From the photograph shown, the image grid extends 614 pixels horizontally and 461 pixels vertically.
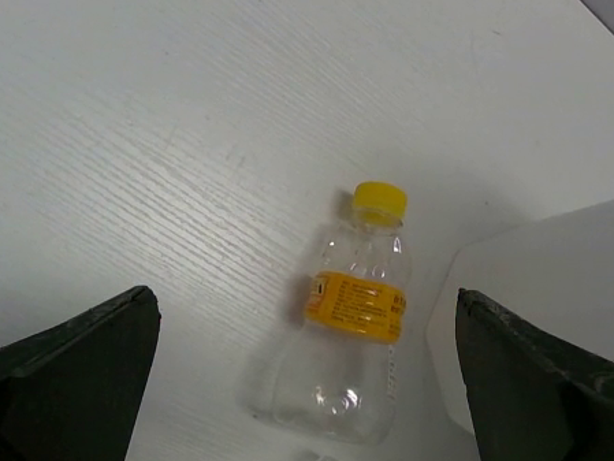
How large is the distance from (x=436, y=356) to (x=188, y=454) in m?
0.17

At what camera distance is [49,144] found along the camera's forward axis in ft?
0.93

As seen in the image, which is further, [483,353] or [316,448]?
[316,448]

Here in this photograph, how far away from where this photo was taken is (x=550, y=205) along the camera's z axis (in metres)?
0.40

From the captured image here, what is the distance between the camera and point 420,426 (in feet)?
1.14

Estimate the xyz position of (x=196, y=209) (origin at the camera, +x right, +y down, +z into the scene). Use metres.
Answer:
(-0.063, -0.012, 0.307)

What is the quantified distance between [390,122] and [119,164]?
17.3 cm

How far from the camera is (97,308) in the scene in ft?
0.41

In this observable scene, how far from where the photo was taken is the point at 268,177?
0.32 m

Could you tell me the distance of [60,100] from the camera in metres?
0.29

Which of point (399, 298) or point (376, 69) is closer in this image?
point (399, 298)

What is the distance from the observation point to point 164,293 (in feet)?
0.97

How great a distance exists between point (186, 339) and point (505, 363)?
22.3cm

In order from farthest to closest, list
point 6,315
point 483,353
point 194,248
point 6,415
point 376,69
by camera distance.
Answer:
point 376,69 → point 194,248 → point 6,315 → point 483,353 → point 6,415

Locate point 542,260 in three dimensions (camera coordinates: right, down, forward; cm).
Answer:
(11.9, 1.5, 26.8)

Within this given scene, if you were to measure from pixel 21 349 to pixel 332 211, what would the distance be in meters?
0.25

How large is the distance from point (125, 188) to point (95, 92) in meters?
0.05

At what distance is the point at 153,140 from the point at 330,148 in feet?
0.35

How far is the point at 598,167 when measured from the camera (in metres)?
0.42

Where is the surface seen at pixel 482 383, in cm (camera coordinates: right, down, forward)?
(4.1, 3.6, 12.2)

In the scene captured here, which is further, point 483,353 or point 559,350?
point 483,353

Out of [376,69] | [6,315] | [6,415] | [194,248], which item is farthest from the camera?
[376,69]

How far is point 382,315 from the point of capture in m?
0.28
